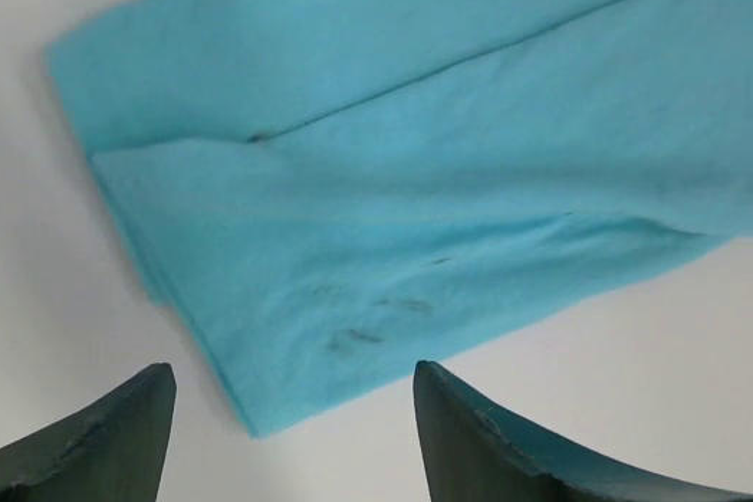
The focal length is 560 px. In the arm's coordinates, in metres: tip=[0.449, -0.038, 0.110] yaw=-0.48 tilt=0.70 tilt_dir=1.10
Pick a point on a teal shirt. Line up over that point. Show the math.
Teal shirt: at (408, 177)
Going straight down, the gripper lands at: (297, 309)
Error right in the picture ~ 0.046 m
Error up in the picture ~ 0.054 m
Picture right, in the arm's axes = (cos(yaw), sin(yaw)) = (cos(-0.48), sin(-0.48)) = (0.887, -0.462)
Picture up, in the arm's axes = (-sin(yaw), cos(yaw)) = (0.462, 0.887)
Move = error right * picture right + error up * picture up = 0.046 * (0.887, -0.462) + 0.054 * (0.462, 0.887) = (0.066, 0.027) m
Goal = tip + move = (0.449, -0.038) + (0.066, 0.027) = (0.515, -0.011) m
Length of the move = sqrt(0.066**2 + 0.027**2) = 0.071 m
Lined up already (within 0.02 m)? 0.071 >= 0.02, so no
